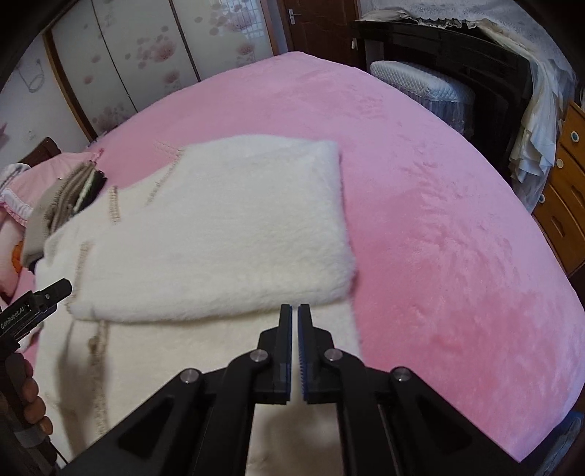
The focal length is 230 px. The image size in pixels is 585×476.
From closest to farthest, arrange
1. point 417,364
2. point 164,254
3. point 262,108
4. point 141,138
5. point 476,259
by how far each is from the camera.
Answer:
point 417,364
point 476,259
point 164,254
point 262,108
point 141,138

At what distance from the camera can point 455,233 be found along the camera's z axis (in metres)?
0.156

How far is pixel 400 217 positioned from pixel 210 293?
0.560 ft

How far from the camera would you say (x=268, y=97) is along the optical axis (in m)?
0.413

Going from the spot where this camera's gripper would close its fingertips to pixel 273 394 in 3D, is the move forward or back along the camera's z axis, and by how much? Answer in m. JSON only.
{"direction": "back", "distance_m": 0.065}

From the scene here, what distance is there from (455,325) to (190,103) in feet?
2.948

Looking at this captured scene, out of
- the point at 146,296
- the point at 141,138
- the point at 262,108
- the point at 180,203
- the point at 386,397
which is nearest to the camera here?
the point at 386,397

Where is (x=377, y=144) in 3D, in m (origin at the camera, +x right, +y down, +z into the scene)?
(0.102, -0.132, 0.239)

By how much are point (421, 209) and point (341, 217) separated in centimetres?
7.9

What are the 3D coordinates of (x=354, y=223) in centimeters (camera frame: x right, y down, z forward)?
(5.1, -2.4, 18.2)

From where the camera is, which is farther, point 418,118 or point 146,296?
point 418,118

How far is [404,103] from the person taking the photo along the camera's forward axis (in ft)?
1.011

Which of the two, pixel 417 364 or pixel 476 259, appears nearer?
pixel 417 364

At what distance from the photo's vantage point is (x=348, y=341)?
5.26 inches

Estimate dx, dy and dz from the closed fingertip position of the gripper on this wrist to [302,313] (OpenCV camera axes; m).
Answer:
(0.003, -0.005, -0.018)

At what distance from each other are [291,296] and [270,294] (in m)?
0.016

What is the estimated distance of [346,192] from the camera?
20.1cm

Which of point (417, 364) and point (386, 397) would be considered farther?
point (417, 364)

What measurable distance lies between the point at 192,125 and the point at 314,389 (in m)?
0.553

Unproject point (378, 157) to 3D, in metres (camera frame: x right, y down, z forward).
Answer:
(0.096, -0.107, 0.224)

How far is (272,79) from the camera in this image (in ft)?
1.740

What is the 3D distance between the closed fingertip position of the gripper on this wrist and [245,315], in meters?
0.046

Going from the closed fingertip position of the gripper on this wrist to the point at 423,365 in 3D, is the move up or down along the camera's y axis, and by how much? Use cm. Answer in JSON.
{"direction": "down", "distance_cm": 3.6}

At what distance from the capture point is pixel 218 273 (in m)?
0.174

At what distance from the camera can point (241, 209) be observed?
0.204 metres

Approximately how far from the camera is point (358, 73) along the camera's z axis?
1.405 ft
